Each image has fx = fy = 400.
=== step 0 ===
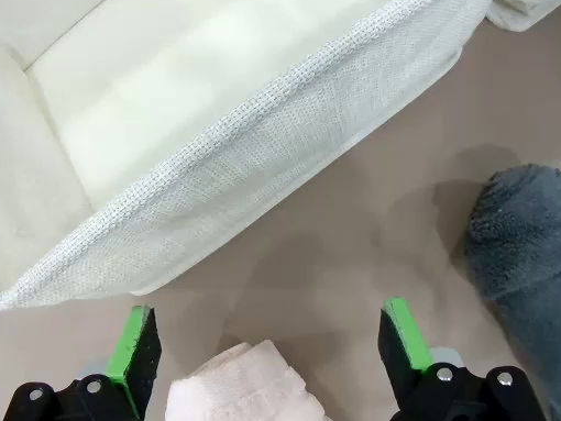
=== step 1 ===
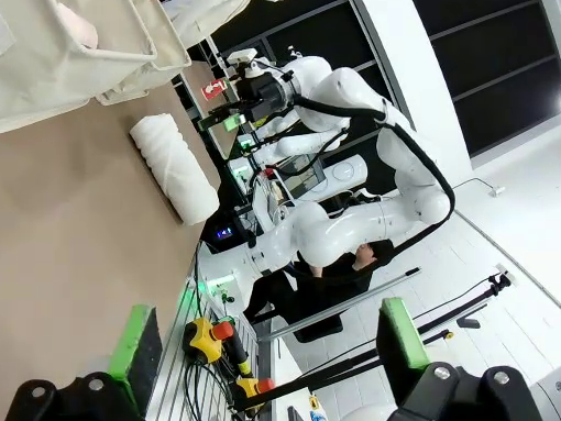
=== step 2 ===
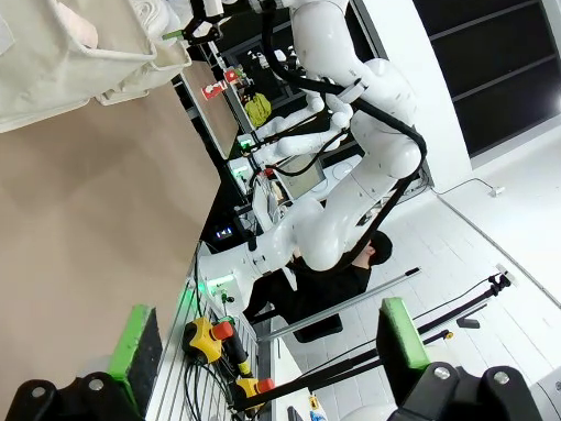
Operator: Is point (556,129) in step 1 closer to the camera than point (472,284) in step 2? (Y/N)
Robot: N
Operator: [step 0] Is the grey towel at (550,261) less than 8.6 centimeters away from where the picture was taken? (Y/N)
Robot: N
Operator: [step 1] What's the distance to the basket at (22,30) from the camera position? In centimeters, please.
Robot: About 26.0 centimeters
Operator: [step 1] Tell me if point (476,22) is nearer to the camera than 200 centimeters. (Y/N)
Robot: N
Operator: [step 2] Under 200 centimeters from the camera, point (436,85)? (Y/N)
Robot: N
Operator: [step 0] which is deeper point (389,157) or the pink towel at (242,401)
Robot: Point (389,157)
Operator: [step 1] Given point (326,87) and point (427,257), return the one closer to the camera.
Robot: Point (326,87)
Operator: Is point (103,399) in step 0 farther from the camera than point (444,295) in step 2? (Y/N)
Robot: N
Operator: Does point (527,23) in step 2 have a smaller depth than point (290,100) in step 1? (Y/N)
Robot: N
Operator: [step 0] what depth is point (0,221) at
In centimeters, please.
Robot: About 15.6 centimeters
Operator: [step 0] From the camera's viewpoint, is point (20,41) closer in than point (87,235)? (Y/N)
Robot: N
